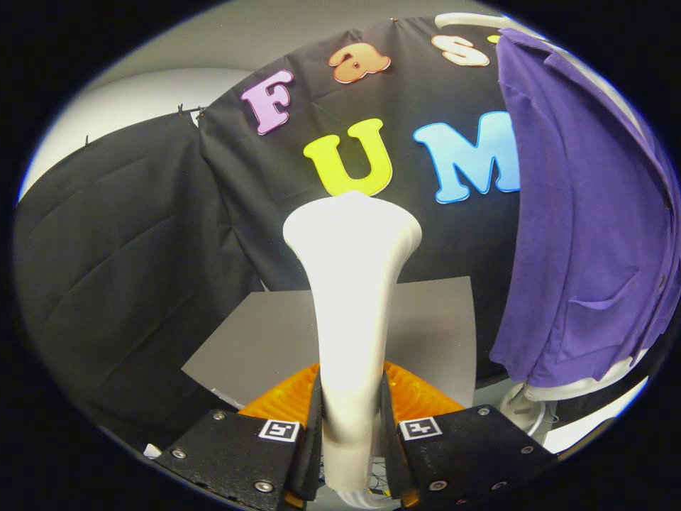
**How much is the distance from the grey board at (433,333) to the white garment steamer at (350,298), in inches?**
Close to 7.9 in.

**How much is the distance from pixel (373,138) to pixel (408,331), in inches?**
Close to 27.9 in.

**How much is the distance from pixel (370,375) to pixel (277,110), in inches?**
Close to 38.9 in.

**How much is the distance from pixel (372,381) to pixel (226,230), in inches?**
Close to 40.8 in.

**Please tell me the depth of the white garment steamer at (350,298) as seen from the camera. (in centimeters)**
Around 11.5 cm.

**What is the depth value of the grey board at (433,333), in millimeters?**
257 mm, roughly.

